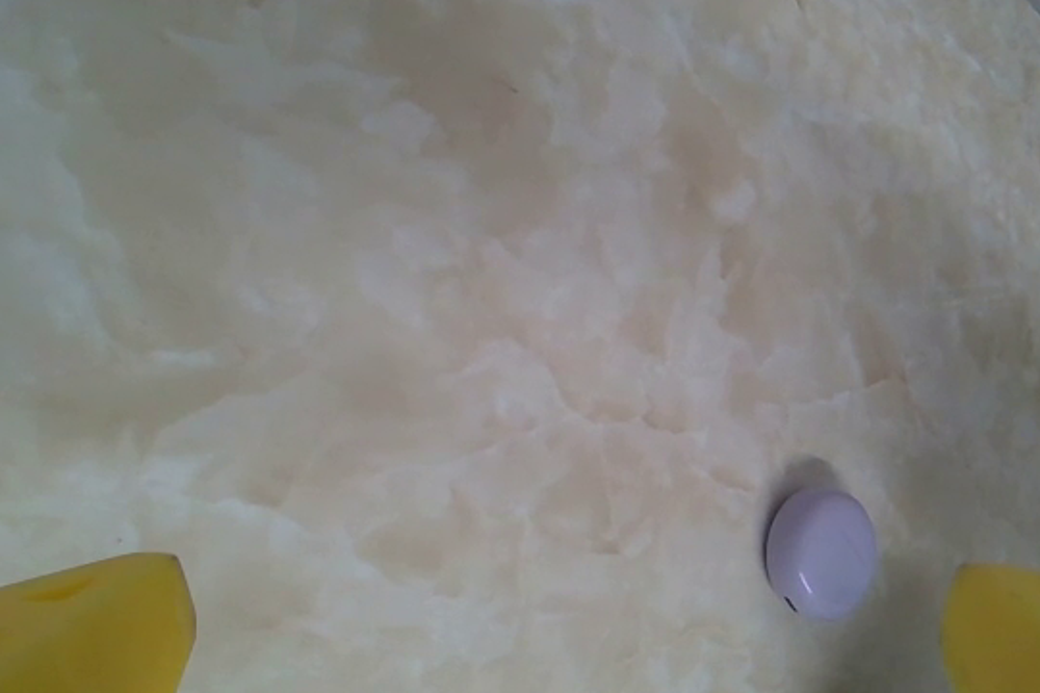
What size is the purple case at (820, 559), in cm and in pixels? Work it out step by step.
True span ≈ 4.7 cm
Opposite edges: (820, 486), (820, 618)
Span in the image = 618 - 486 = 132 px
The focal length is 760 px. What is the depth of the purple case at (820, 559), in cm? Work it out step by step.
Depth = focal length * true span / span in the image = 760 * 4.7 / 132 = 27.1 cm
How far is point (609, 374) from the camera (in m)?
0.25
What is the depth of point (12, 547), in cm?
15.9
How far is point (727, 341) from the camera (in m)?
0.28
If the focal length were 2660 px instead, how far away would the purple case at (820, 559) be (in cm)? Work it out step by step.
Depth = focal length * true span / span in the image = 2660 * 4.7 / 132 = 94.7 cm
